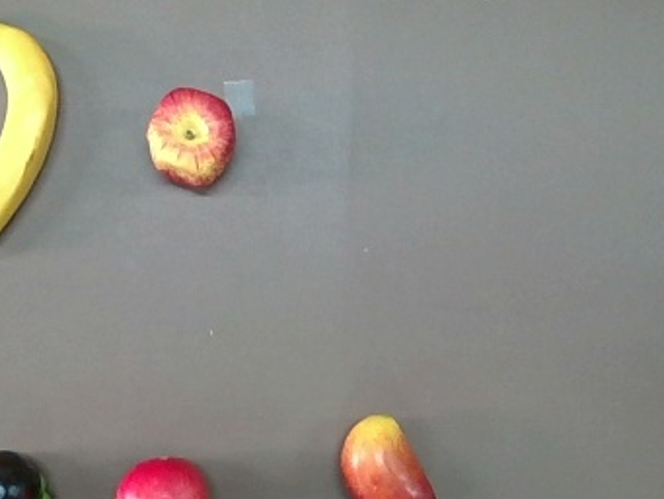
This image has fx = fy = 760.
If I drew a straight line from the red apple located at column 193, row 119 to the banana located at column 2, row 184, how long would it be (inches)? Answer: Somewhere around 6 in.
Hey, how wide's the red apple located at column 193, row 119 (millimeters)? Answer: Probably around 66 mm.
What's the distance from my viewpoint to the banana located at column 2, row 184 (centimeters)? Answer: That's 59 cm.
